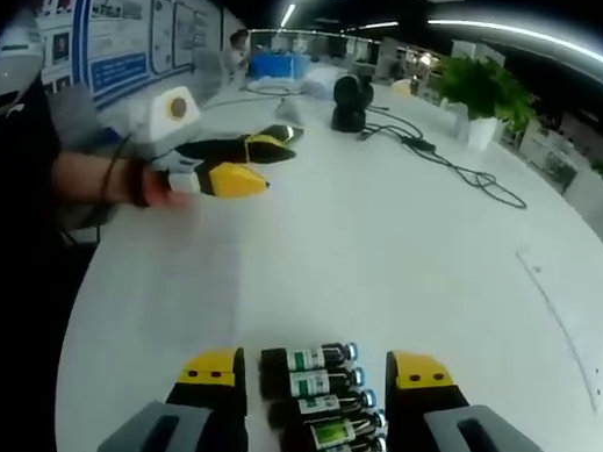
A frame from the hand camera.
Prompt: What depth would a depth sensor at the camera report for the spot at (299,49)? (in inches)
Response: Approx. 183.8 inches

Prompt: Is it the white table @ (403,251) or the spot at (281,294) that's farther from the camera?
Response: The white table @ (403,251)

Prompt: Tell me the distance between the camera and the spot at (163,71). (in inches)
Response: Approx. 88.2 inches

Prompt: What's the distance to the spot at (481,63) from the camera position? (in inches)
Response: Approx. 18.0 inches

